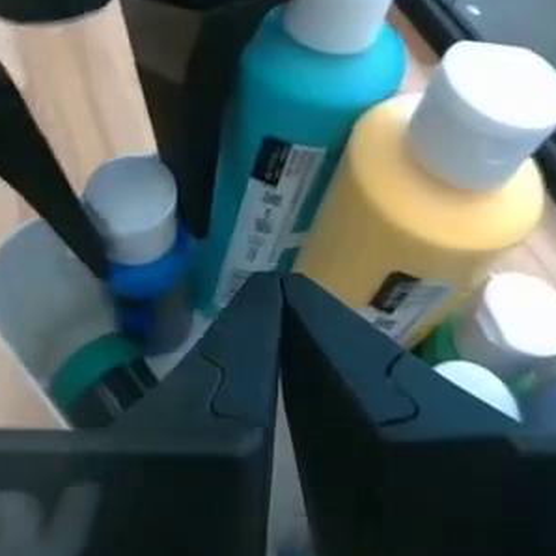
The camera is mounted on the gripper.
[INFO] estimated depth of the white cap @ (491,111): 121 mm.
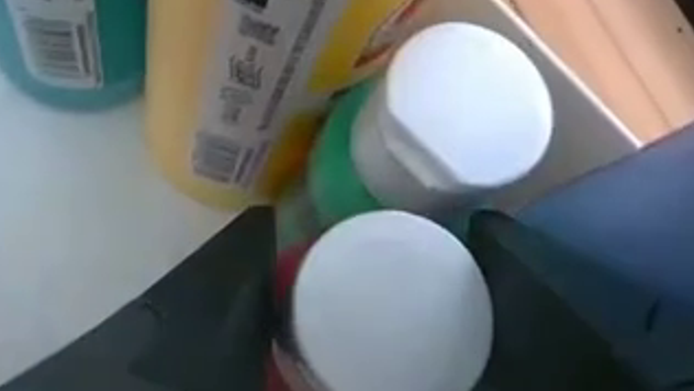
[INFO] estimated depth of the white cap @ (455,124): 99 mm.
